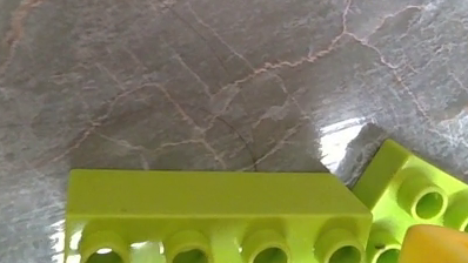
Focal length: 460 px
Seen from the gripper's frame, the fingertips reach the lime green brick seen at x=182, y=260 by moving 0.1 cm left, 0.1 cm down and 0.3 cm back.
